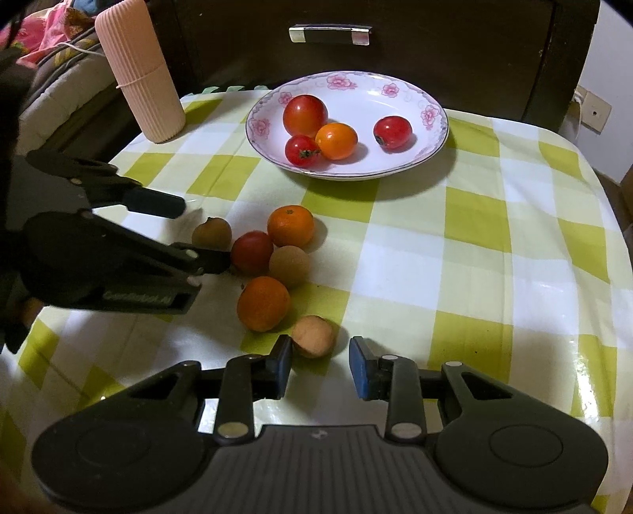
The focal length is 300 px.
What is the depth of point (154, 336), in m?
0.184
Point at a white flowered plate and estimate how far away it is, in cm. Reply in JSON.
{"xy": [435, 142], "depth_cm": 21.6}
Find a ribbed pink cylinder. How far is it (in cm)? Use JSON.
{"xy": [141, 74], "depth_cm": 21.5}
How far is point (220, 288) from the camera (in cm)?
20.1
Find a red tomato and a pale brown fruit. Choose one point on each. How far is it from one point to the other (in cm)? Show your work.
Red tomato: pixel (251, 252), depth ≈ 19.0 cm
Pale brown fruit: pixel (314, 336), depth ≈ 16.0 cm
Difference in the image plane ≈ 6.4 cm
Depth difference = 19.0 - 16.0 = 3.0 cm
Distance = √(difference in the image plane² + depth difference²) = √(6.4² + 3.0²) = 7.1 cm
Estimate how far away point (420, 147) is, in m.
0.233
